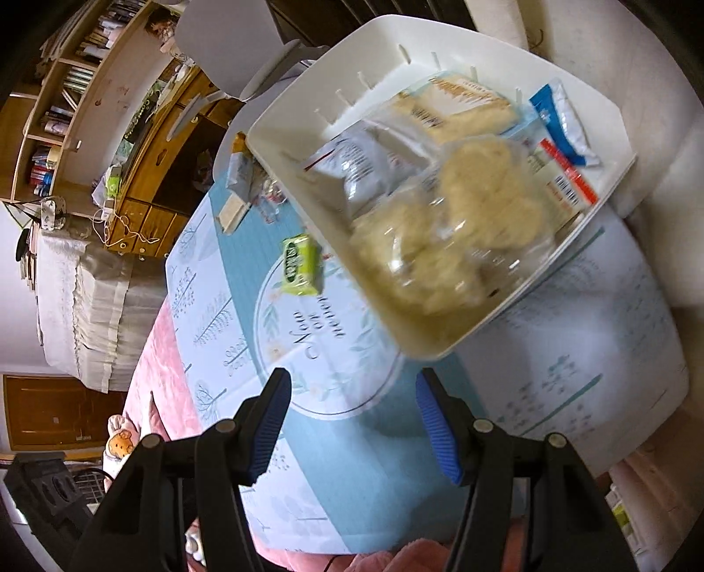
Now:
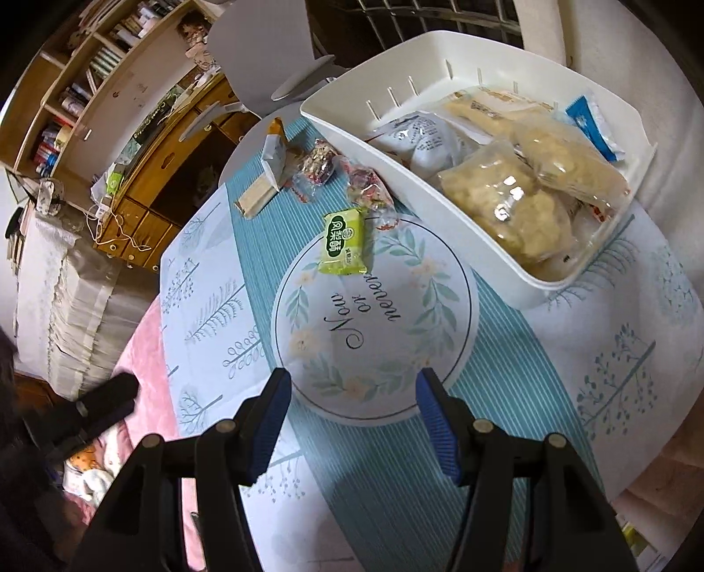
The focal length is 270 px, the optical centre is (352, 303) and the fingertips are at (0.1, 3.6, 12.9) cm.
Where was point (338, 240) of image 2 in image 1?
[293, 267]
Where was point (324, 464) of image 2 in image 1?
[300, 446]
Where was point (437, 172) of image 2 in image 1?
[364, 206]
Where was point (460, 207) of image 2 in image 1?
[366, 261]
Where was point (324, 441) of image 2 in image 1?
[298, 428]
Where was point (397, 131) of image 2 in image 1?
[332, 158]
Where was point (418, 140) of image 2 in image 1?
[347, 170]
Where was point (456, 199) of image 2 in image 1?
[364, 254]
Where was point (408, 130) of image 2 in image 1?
[340, 158]
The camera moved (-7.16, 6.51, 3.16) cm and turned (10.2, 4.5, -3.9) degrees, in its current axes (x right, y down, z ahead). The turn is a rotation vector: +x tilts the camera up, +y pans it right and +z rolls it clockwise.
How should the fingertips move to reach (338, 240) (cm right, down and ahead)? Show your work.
Match in image 1: (293, 267)
Lens distortion: small
Corrected for the turn = (293, 267) rotated by (-10.2, -4.5, 3.9) degrees = (272, 310)
Parallax in y = 310 - 240 = 70 px
Pixels from centre = 310 - 303 = 7 px
Depth = (focal length · move down - pixels from centre · move ahead) / parallax = (270 · 6.51 - 7 · 3.16) / 70 = (1757.7 - 22.12) / 70 = 1735.58 / 70 = 24.8 cm
Right of the camera = (x - centre x) · depth / focal length = (338 - 352) · 24.8 / 270 = -1.3 cm
Down from the camera = (y - centre y) · depth / focal length = (240 - 303) · 24.8 / 270 = -5.8 cm
Offset = (right, down, depth) - fingertips = (-1.3, -5.8, 24.8) - (0.1, 3.6, 12.9) = (-1.4, -9.4, 11.9) cm
Would the fingertips close on that exact spot? no
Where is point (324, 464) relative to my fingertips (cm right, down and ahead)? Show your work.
Match in image 1: (300, 446)
Lens distortion: too large to triangulate
Depth ≈ 21.2 cm
Right of the camera ≈ -2.6 cm
Down from the camera ≈ 14.6 cm
Offset = (right, down, depth) - fingertips = (-2.6, 14.6, 21.2) - (0.1, 3.6, 12.9) = (-2.7, 11.0, 8.3) cm
Would the fingertips close on that exact spot? no
